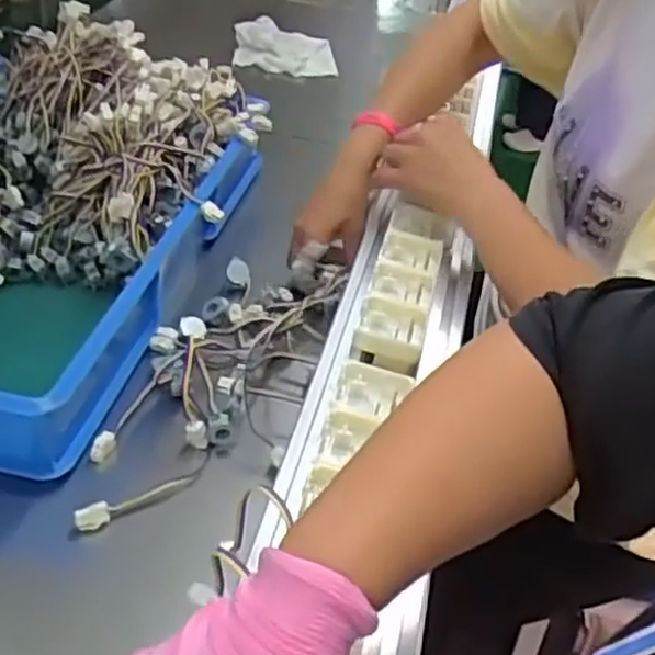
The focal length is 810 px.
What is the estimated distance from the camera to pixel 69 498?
0.68 meters

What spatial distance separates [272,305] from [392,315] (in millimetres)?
218

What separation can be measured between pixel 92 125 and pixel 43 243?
14.7cm

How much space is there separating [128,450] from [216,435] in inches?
3.39

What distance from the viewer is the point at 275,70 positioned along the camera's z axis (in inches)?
56.42

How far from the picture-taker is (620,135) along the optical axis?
25.68 inches

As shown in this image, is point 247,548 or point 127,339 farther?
point 127,339

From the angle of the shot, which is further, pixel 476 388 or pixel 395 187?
pixel 395 187

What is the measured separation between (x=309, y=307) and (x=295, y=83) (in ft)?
2.23

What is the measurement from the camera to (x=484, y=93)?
1021 millimetres

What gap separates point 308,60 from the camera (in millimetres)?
1450

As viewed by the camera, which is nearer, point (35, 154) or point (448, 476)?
point (448, 476)

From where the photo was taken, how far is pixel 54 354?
829 millimetres

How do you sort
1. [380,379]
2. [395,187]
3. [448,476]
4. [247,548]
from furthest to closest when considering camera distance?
[395,187]
[380,379]
[247,548]
[448,476]

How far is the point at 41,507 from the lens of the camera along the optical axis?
676 mm

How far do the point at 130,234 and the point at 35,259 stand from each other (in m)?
0.12

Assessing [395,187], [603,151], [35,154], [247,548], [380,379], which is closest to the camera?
[247,548]

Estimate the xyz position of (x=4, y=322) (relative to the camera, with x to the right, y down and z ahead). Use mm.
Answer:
(-330, -6, 833)

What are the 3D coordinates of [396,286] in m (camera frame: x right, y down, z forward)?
(0.059, -0.035, 0.681)

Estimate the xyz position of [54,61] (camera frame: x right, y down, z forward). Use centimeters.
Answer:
(-33.5, -32.6, 97.9)

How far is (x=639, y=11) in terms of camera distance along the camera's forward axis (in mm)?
655

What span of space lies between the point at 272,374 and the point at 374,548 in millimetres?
483

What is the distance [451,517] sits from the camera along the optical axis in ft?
1.07
